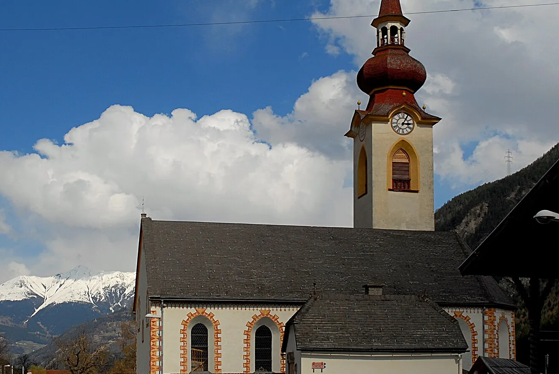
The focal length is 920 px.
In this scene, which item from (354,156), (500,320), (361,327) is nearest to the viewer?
(361,327)

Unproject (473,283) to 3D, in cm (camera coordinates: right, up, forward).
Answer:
(1079, -536, 5156)

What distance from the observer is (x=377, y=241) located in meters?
53.4

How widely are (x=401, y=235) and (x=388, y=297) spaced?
1023cm

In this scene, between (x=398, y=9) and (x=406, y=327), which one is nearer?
(x=406, y=327)

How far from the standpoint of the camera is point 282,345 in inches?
1730

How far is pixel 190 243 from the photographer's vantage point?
1976 inches

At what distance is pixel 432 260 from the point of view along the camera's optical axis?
172ft

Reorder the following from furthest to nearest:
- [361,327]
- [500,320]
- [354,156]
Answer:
[354,156]
[500,320]
[361,327]

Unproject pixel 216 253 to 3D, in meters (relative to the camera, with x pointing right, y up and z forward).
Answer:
(-3.41, -3.56, 49.69)

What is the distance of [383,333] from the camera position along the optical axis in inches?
1641

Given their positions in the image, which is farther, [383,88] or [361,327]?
[383,88]

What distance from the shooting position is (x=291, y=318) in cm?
4332

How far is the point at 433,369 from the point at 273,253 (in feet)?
41.1

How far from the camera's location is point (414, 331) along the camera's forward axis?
4232cm

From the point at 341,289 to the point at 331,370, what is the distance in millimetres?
9525

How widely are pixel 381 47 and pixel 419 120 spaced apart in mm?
5612

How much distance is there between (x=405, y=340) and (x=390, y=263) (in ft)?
33.7

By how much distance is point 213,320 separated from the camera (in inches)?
1839

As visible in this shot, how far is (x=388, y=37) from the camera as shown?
5987 cm

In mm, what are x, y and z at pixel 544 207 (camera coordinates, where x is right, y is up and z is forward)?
(6855, -536, 23918)

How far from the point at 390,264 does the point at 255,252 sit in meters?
7.58
